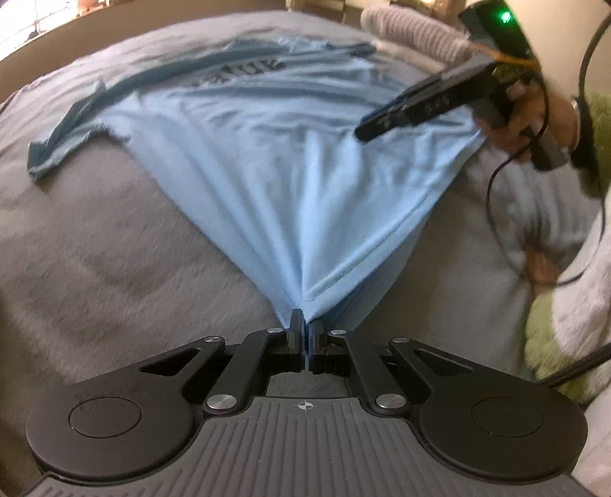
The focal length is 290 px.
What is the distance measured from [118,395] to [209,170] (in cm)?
22.3

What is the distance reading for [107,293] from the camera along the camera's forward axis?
0.17 m

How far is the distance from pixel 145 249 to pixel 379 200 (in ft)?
0.65

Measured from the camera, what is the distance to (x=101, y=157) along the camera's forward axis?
249 mm

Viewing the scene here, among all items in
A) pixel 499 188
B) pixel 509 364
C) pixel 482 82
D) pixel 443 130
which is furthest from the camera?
pixel 443 130

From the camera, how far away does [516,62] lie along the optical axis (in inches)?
5.97

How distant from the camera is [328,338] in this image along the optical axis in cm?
11.2

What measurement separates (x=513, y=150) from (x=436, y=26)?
497 mm

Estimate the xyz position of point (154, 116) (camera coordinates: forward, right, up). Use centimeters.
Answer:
(29.2, -18.9, 17.0)

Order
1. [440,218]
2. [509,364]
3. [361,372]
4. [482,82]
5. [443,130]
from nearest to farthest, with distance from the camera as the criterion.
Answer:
[361,372], [482,82], [509,364], [440,218], [443,130]

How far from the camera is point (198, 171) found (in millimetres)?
247

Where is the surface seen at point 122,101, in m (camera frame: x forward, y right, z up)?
(0.320, -0.274, 0.226)

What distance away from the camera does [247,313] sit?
0.607 feet

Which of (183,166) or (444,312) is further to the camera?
(183,166)

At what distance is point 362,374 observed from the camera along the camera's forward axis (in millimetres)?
76

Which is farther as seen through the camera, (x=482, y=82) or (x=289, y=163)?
(x=289, y=163)

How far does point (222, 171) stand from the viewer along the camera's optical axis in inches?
9.75

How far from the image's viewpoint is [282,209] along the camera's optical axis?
226 mm

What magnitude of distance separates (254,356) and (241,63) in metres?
0.49

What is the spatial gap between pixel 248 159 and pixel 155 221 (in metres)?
0.10

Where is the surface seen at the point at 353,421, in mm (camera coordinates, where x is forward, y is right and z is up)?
(59, 11, -40)

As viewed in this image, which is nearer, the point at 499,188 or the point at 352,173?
the point at 352,173

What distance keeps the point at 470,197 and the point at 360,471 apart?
0.32m
